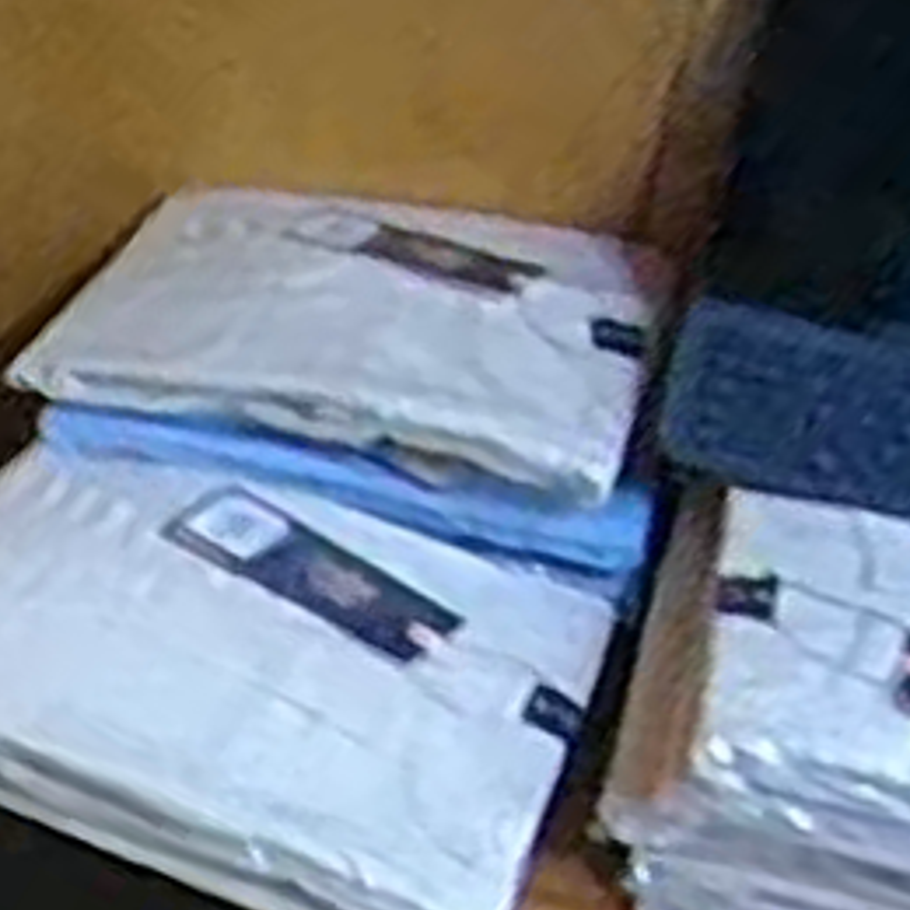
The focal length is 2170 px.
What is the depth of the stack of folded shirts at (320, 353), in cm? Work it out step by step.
Edges: (6, 365), (646, 540)
Actual span: about 29.8 cm
Span in the image = sqrt((646 - 6)^2 + (540 - 365)^2) = 663 px
Depth = focal length * actual span / span in the image = 2170 * 29.8 / 663 = 97.5 cm
